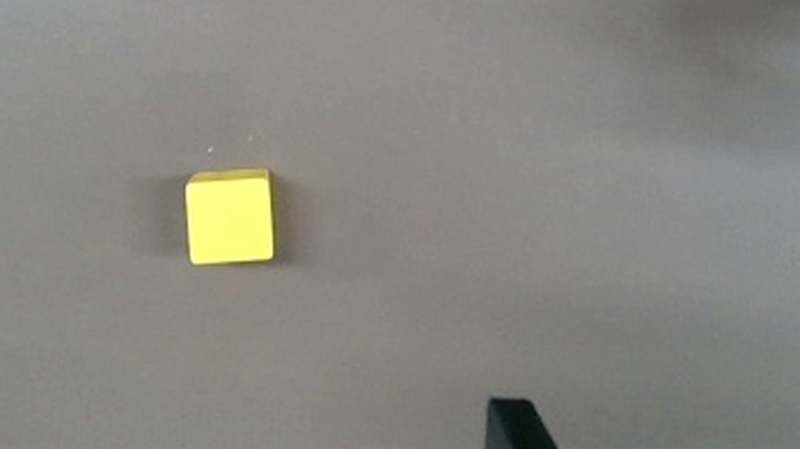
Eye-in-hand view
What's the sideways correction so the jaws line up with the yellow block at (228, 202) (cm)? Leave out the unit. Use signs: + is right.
-2.4

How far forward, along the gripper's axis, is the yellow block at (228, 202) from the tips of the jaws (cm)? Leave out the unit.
36.0

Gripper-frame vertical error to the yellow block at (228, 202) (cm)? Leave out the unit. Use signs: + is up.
-4.4

